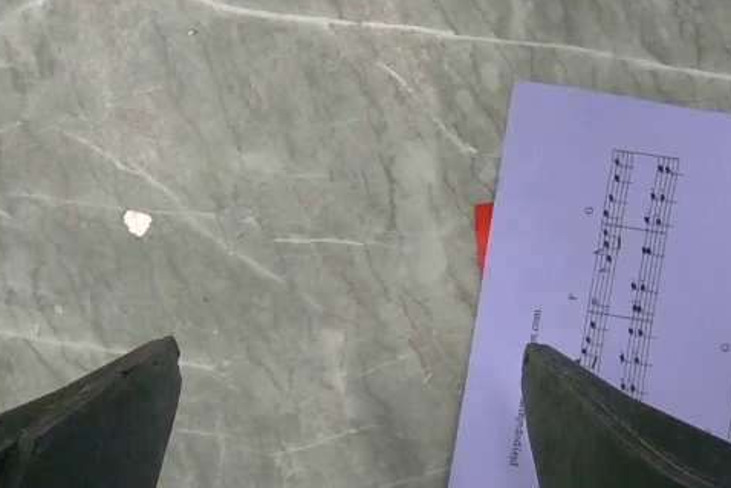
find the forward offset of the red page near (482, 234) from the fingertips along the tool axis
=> Around 7.8 centimetres to go.
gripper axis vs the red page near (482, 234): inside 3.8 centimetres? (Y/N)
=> N.
